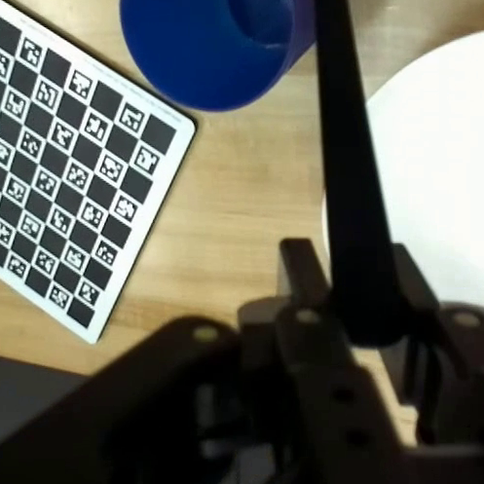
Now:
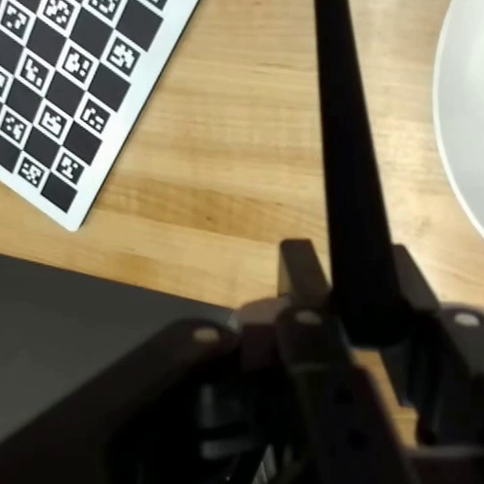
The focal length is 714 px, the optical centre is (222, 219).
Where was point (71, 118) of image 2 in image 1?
[89, 254]
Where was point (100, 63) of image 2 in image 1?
[109, 214]
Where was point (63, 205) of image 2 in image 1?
[84, 323]
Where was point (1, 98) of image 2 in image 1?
[36, 241]
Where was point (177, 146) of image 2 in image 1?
[170, 274]
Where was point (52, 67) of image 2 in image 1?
[73, 217]
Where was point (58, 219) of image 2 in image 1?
[81, 334]
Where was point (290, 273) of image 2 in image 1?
on the gripper
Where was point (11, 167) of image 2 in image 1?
[43, 293]
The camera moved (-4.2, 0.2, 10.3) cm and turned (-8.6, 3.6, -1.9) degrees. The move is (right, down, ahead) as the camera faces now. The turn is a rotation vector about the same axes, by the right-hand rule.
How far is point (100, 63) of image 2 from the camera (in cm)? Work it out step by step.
In image 1: (109, 214)
Lens distortion: small
Corrected for the turn = (109, 214) rotated by (8.6, -3.6, 1.9) degrees = (63, 101)
Parallax in y = 101 - 63 = 38 px
Pixels from centre = 101 - 219 = -118 px
Depth = (focal length · move down - pixels from centre · move ahead) / parallax = (714 · 0.2 - (-118) · 10.3) / 38 = (142.8 - (-1215.4)) / 38 = 1358.2 / 38 = 35.7 cm
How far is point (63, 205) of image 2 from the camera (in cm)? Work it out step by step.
In image 1: (84, 323)
Lens distortion: small
Corrected for the turn = (84, 323) rotated by (8.6, -3.6, 1.9) degrees = (37, 210)
Parallax in x = 37 - 63 = -26 px
Pixels from centre = 37 - 222 = -185 px
Depth = (focal length · move right - pixels from centre · move ahead) / parallax = (714 · (-4.2) - (-185) · 10.3) / (-26) = (-2998.8 - (-1905.5)) / (-26) = -1093.3 / (-26) = 42.0 cm
